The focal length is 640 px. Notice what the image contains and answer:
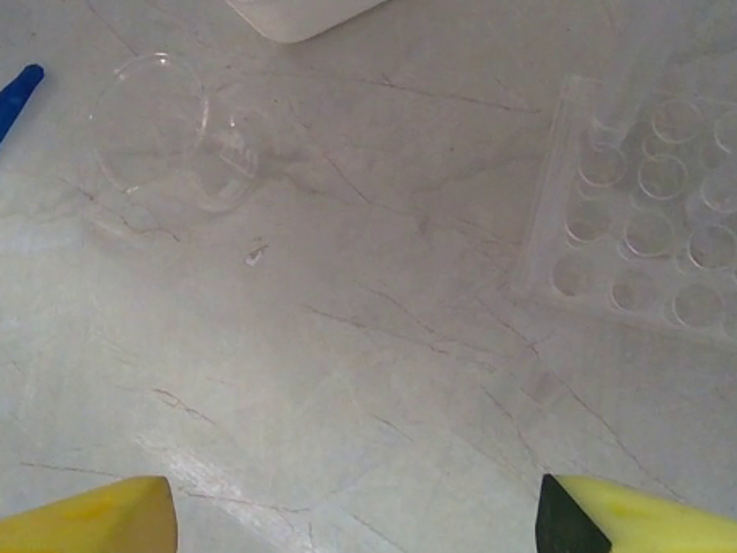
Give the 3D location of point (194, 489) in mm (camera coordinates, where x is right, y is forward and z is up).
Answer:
(-73, 263, -89)

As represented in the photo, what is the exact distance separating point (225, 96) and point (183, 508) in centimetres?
18.0

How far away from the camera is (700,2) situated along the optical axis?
0.241 m

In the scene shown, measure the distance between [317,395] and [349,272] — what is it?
2.02 inches

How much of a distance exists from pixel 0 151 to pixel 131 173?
78mm

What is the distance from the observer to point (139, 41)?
29.7cm

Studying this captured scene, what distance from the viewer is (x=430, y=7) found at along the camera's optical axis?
26.6 centimetres

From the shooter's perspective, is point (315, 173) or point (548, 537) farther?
point (315, 173)

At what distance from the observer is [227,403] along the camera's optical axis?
0.868ft

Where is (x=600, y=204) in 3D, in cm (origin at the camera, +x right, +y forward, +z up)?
(7.6, 21.1, 2.4)

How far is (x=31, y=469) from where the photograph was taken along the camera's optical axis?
0.924 feet

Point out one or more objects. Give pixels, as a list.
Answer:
- clear round flask (168,125)
- clear rack (710,251)

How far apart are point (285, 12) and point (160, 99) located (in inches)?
3.05

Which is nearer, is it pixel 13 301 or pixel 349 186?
pixel 349 186

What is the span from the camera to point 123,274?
283 mm

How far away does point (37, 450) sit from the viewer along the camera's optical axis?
282 mm

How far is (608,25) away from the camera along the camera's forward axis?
0.248 metres

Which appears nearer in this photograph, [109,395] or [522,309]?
[522,309]
